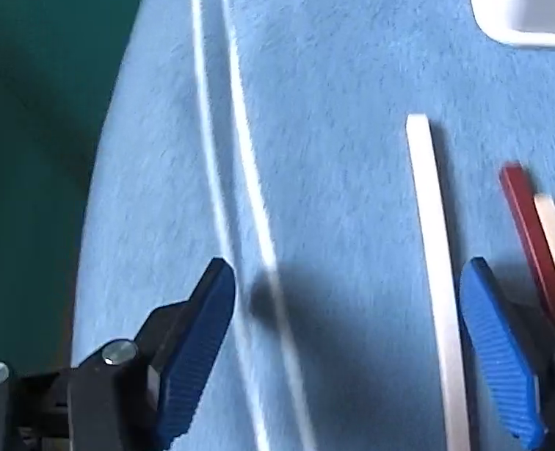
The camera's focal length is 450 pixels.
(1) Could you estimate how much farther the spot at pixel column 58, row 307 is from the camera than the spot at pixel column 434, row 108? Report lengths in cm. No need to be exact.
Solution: The spot at pixel column 58, row 307 sits 48 centimetres further back.
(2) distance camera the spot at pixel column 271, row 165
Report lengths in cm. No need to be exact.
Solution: The spot at pixel column 271, row 165 sits about 15 centimetres away.
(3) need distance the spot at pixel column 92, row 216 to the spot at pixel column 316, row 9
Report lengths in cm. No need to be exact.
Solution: Close to 12 centimetres.
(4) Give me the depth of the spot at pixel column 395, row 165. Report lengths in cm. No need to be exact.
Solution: The camera is 14 centimetres from the spot at pixel column 395, row 165.
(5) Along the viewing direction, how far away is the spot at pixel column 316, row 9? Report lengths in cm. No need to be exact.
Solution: Approximately 17 centimetres.
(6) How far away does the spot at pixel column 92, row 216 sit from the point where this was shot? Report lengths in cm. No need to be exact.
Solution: 16 centimetres or so.
